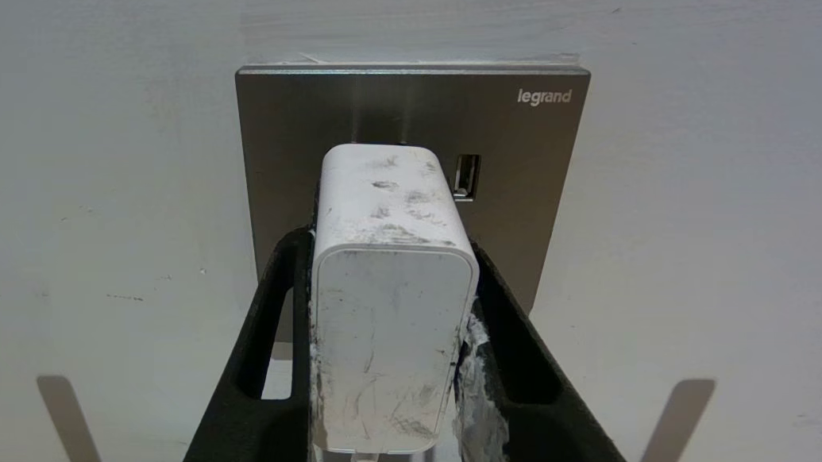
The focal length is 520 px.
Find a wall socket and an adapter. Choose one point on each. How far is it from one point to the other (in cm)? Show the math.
Wall socket: pixel (522, 144), depth ≈ 12.8 cm
Adapter: pixel (392, 326), depth ≈ 9.8 cm
Offset across the image ≈ 5.5 cm
Depth offset = 12.8 - 9.8 = 3.0 cm
Straight-line distance = √(offset across the image² + depth offset²) = √(5.5² + 3.0²) = 6.3 cm
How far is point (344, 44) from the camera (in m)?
0.13
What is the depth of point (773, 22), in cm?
12.0
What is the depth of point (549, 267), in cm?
15.7
